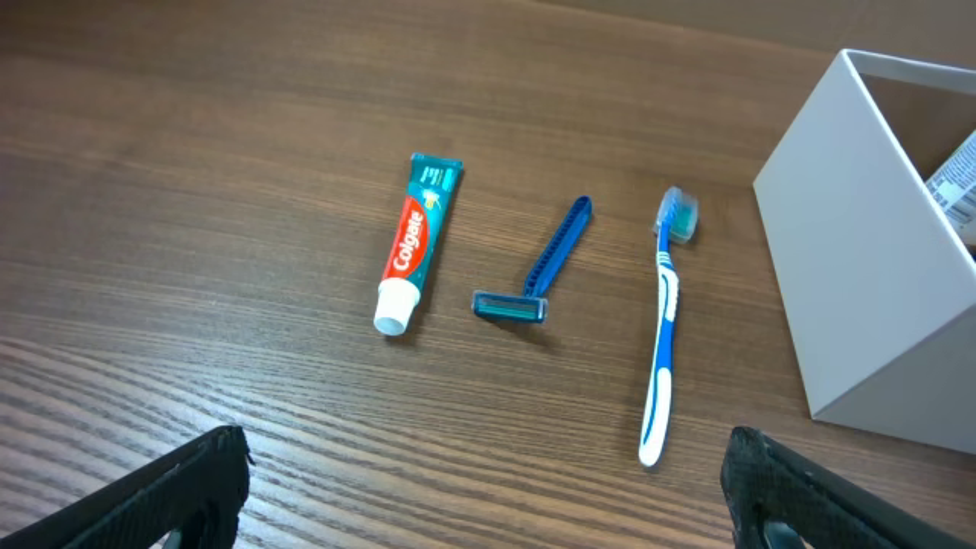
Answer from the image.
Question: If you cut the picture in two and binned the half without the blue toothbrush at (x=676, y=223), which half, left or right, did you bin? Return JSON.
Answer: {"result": "left"}

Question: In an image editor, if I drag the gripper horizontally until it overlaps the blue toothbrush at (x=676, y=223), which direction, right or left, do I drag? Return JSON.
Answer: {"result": "right"}

